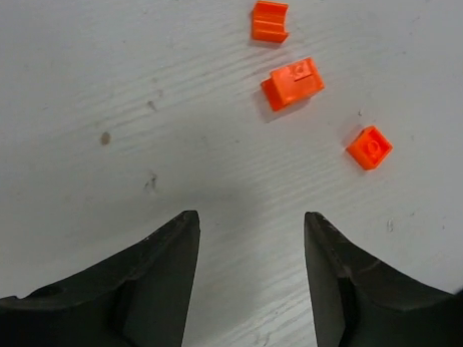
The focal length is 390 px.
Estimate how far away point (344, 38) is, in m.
0.205
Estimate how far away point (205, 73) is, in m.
0.182
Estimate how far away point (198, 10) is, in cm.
18.4
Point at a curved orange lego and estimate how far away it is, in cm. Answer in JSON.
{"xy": [268, 15], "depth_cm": 18.9}
